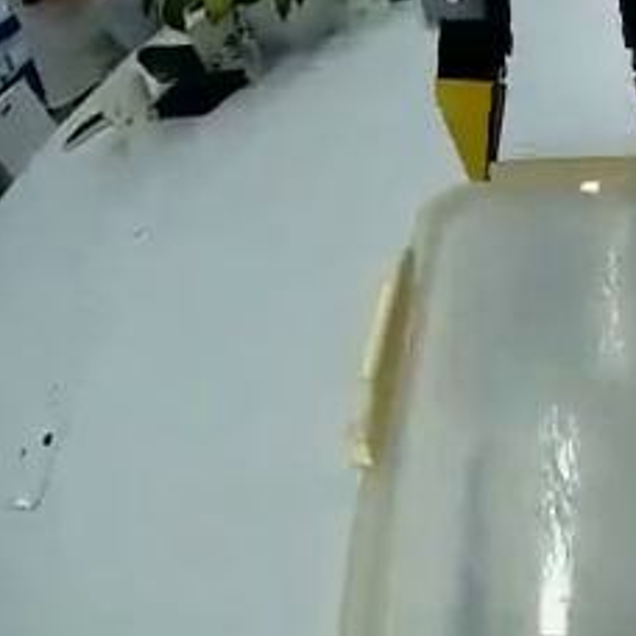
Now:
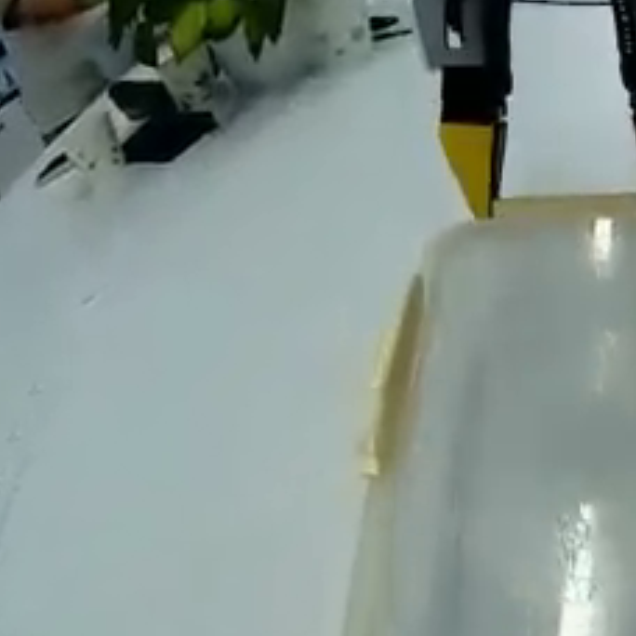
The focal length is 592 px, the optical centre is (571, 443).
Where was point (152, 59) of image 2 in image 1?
[179, 24]
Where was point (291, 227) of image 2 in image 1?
[332, 163]
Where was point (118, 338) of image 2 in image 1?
[173, 266]
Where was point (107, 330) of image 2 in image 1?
[161, 260]
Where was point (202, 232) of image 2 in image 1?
[246, 173]
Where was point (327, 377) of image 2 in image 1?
[377, 279]
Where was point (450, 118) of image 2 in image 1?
moved
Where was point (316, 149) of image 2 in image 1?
[348, 98]
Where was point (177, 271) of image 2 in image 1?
[226, 206]
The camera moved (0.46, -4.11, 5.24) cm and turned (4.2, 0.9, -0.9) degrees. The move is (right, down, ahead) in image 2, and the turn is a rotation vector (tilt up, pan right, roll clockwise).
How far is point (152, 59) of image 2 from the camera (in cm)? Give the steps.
In image 1: (179, 24)
Lens distortion: too large to triangulate
Estimated depth: about 45.5 cm
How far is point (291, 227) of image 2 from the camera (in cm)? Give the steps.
In image 1: (332, 163)
Lens distortion: too large to triangulate
Estimated depth: about 35.5 cm
